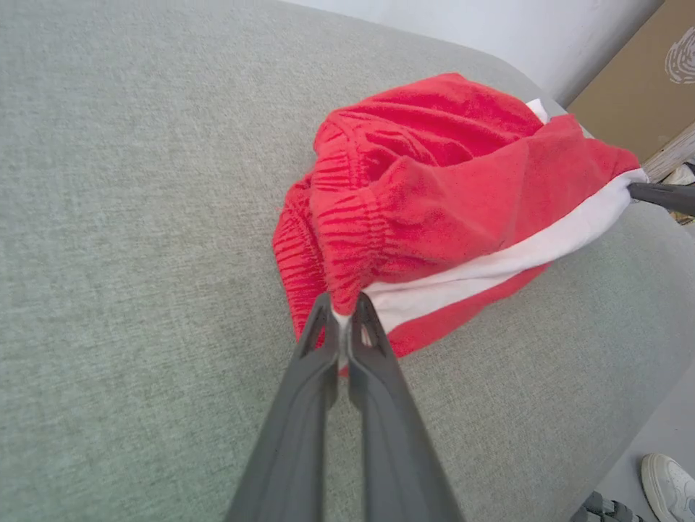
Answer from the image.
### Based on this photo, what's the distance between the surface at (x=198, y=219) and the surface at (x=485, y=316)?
Roughly 15.2 centimetres.

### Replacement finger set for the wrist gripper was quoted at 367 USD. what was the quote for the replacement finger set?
367 USD

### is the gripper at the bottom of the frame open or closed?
closed, pinching something

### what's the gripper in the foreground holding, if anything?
It's pinching the edge of a red and white garment.

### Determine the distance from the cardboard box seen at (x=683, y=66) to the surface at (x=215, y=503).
Roughly 107.6 centimetres.

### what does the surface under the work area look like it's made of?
It looks like it's covered in a grey-green woven fabric.

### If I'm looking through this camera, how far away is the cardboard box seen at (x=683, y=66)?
Roughly 70.6 centimetres.

